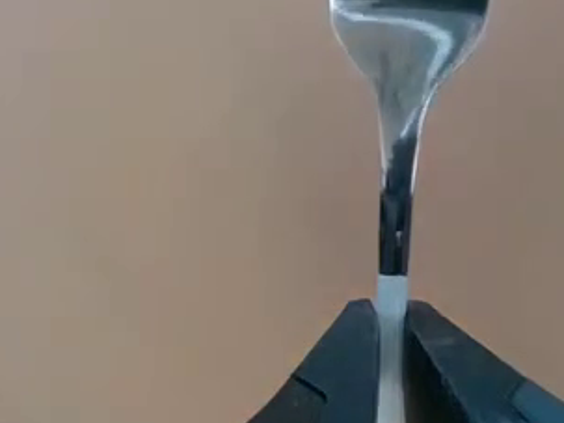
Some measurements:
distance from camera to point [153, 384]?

15.6 cm

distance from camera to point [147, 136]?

15.1 cm

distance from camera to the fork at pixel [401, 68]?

9.2 cm

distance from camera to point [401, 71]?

9.2 cm

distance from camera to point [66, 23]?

16.2 cm

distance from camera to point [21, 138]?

17.4 cm

